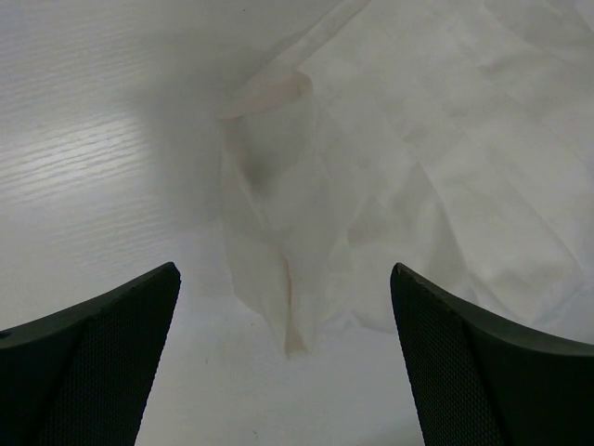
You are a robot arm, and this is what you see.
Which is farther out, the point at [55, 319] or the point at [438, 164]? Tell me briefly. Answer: The point at [438, 164] is the farther one.
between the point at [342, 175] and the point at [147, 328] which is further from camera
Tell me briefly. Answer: The point at [342, 175], it's more distant.
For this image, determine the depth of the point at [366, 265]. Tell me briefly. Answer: Its depth is about 12.4 inches.
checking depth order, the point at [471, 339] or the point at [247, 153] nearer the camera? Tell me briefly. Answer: That would be the point at [471, 339].
